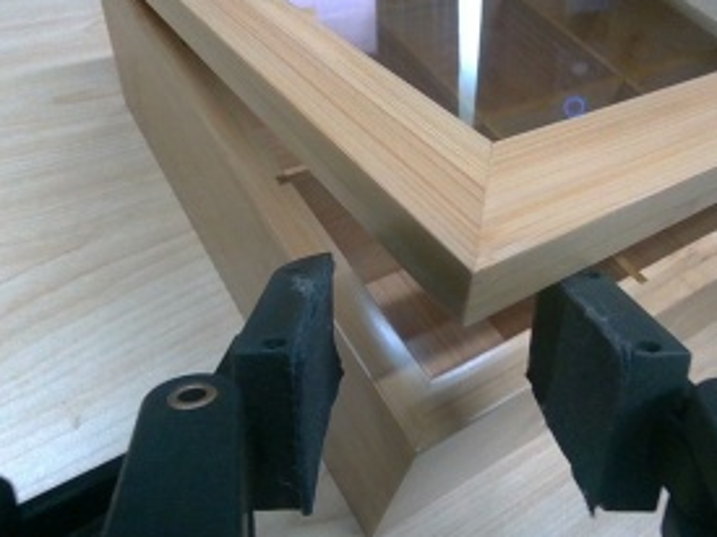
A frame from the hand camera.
> how far is it the spot at pixel (533, 29) to the lid near (483, 217)
(in inches)
7.3
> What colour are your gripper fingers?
They are black, with a slightly dark bluish-green tint.
> What's the camera depth reading for the spot at pixel (647, 285)? (in inches)
5.7
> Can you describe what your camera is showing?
My two gripper fingers are in front of a corner of a wooden box with compartments inside, whose wood-framed clear lid is partly open, on a light wood-grain surface.
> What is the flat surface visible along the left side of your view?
It is a light wood-grain surface, such as a tabletop.
